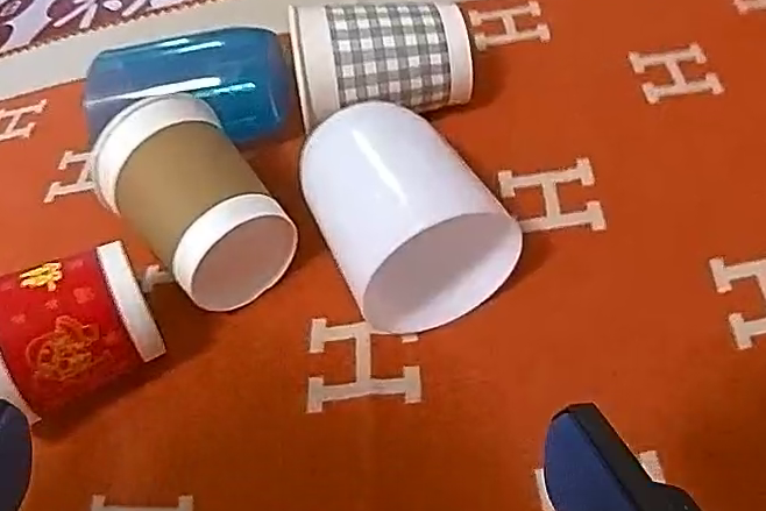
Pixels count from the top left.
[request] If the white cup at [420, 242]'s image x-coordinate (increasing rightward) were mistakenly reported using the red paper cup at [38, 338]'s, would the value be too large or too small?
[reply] Too small
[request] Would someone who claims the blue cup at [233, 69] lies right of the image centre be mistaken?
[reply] Yes
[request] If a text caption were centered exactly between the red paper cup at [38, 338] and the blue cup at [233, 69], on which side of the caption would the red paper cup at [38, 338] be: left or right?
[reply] Left
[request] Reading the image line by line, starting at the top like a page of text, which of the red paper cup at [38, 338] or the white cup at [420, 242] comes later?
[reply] The red paper cup
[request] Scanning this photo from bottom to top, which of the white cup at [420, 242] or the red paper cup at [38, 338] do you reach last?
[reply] The white cup
